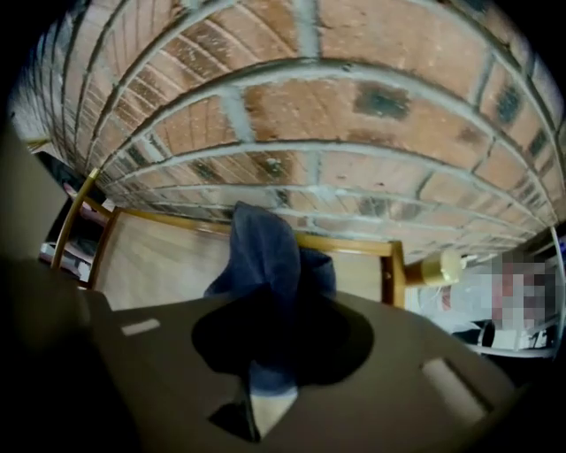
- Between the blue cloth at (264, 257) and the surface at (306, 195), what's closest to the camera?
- I'd say the blue cloth at (264, 257).
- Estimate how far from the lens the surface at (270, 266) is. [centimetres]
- That's 9.5 cm.
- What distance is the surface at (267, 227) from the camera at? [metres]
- It's roughly 0.109 m from the lens.
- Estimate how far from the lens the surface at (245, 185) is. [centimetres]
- It's 17.4 cm away.
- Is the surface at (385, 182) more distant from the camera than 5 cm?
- Yes.
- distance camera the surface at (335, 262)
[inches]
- Around 4.4 in.
